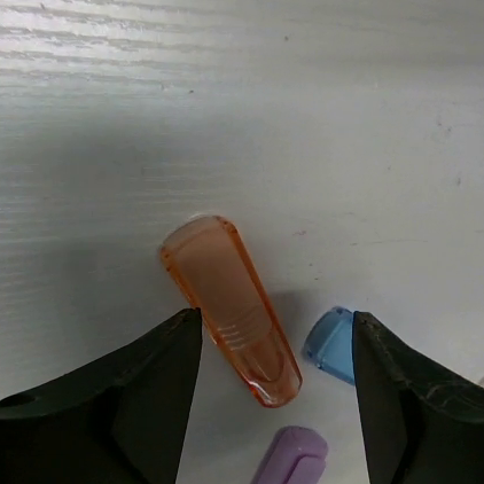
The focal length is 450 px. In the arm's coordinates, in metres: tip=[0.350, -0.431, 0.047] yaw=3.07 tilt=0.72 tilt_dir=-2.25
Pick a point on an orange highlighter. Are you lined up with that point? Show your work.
Orange highlighter: at (233, 313)
Where the gripper would land if it went straight down: (254, 302)
Offset right in the picture ≈ -0.009 m
Offset up in the picture ≈ -0.003 m
Picture right, in the arm's axes = (cos(yaw), sin(yaw)) = (cos(3.07), sin(3.07)) = (-0.997, 0.072)
Picture up, in the arm's axes = (-sin(yaw), cos(yaw)) = (-0.072, -0.997)
Move = offset right × picture right + offset up × picture up = -0.009 × (-0.997, 0.072) + (-0.003) × (-0.072, -0.997) = (0.009, 0.002) m
New position = tip + move = (0.350, -0.431) + (0.009, 0.002) = (0.359, -0.429) m
Distance to move = √(0.009² + 0.002²) = 0.009 m
Lined up (within 0.02 m)? 0.009 < 0.02, so yes
